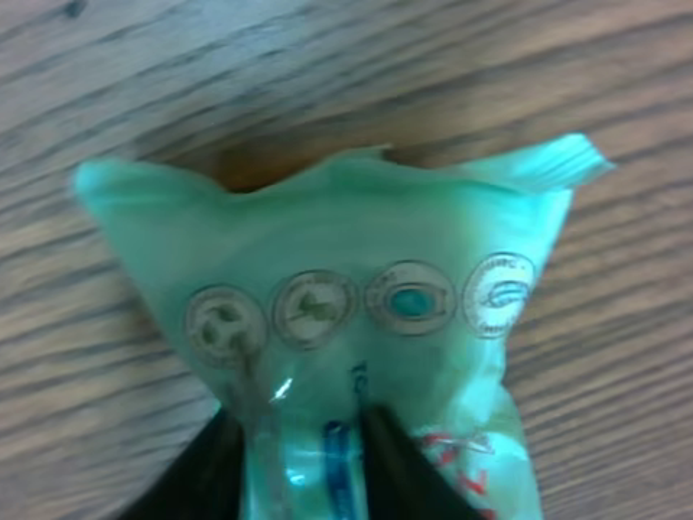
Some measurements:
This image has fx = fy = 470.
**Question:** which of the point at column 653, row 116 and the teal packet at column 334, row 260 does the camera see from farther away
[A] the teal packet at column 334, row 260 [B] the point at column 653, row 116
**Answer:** [B]

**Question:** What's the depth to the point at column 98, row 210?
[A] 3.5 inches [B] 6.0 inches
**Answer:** [A]

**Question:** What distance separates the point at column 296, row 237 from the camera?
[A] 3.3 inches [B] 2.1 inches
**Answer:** [A]

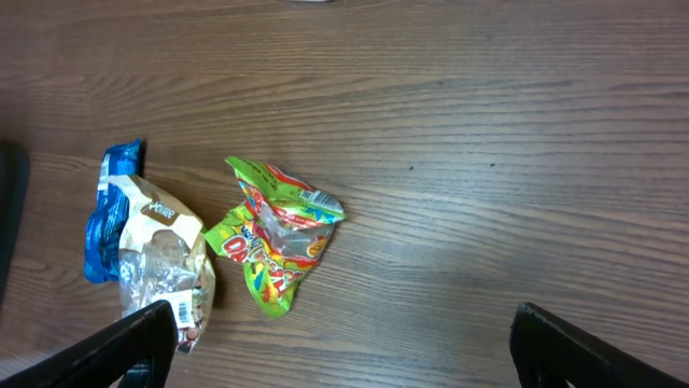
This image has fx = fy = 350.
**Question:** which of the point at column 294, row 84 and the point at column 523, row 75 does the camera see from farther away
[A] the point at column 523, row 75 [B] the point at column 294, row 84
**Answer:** [B]

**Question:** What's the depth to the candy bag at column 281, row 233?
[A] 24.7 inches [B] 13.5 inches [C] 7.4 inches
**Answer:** [B]

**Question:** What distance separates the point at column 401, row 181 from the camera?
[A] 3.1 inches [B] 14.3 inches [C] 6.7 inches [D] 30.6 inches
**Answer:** [B]

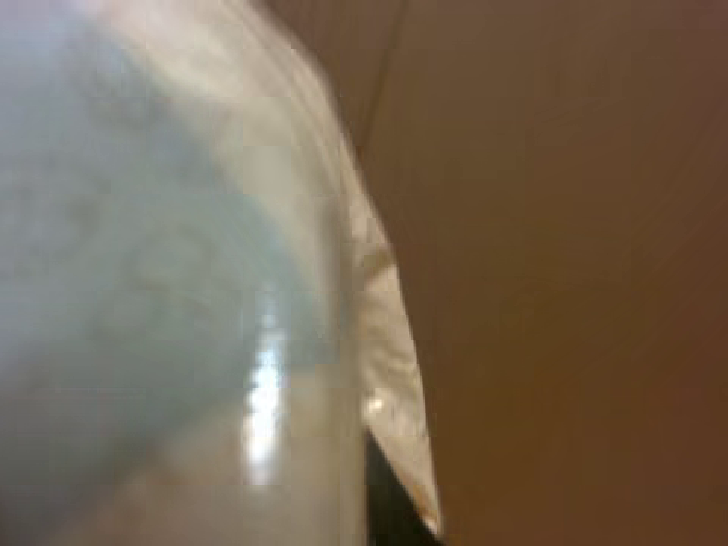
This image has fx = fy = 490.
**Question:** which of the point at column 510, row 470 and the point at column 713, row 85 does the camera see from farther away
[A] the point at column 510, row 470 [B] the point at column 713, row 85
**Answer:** [A]

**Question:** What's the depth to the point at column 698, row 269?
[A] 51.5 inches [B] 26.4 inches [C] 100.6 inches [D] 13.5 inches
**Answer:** [D]

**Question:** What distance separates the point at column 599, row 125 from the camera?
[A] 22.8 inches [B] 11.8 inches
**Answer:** [B]

